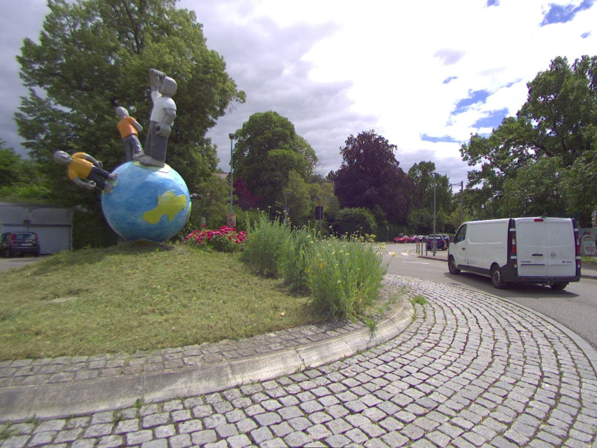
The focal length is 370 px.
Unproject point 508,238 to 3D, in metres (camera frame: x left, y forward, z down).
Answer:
(-5.48, 9.30, 0.35)

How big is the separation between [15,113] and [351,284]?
27123 mm

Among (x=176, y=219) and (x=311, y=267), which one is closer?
(x=311, y=267)

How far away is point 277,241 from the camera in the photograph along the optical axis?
316 inches

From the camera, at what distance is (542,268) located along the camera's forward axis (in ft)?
29.8

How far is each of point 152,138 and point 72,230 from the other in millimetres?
25102

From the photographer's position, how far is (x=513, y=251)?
9.04 meters

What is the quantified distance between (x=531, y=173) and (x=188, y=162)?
2427 cm

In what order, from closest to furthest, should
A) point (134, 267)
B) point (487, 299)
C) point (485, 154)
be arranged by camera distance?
point (134, 267)
point (487, 299)
point (485, 154)

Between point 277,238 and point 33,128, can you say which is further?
point 33,128

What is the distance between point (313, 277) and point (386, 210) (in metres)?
67.2

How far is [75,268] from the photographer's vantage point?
20.9 feet

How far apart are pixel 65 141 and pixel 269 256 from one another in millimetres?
23341

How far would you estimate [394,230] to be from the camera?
237ft

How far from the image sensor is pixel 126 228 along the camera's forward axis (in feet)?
26.1

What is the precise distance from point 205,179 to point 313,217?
22.5 metres

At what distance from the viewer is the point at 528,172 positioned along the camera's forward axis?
79.6 ft

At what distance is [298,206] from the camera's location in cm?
3658

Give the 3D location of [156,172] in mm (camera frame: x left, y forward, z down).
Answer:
(2988, 7955, -1042)

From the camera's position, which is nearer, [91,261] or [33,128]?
[91,261]

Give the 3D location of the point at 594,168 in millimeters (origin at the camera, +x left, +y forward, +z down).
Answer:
(-14057, 16753, -2530)

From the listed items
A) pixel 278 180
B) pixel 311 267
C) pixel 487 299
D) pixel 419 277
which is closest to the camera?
pixel 311 267

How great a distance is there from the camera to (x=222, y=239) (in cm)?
949
